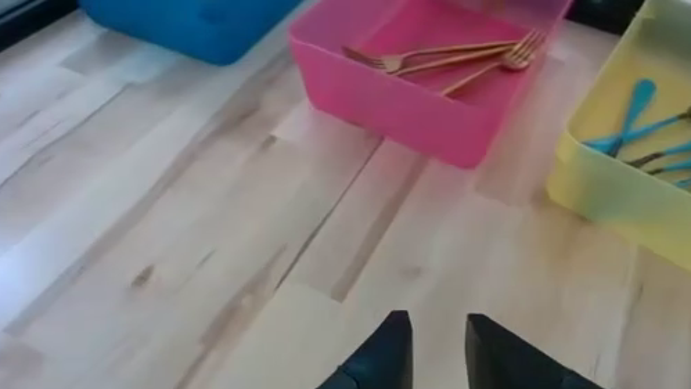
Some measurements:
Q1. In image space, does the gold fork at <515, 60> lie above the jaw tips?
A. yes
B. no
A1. A

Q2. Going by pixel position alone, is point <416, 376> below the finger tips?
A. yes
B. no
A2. A

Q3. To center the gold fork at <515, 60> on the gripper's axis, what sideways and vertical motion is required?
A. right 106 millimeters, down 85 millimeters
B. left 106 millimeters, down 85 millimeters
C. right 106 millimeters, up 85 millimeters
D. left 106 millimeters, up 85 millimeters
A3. C

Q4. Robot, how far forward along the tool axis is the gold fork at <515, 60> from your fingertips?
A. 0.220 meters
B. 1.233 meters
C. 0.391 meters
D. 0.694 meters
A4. C

